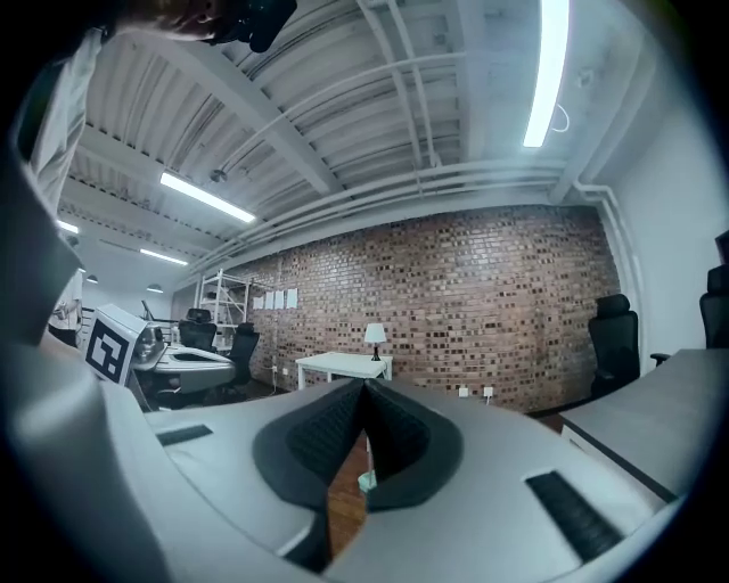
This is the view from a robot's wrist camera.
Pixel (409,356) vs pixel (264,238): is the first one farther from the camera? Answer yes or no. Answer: No.
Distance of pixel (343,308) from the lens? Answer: 6.9ft.
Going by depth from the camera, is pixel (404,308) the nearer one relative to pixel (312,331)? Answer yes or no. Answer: Yes.
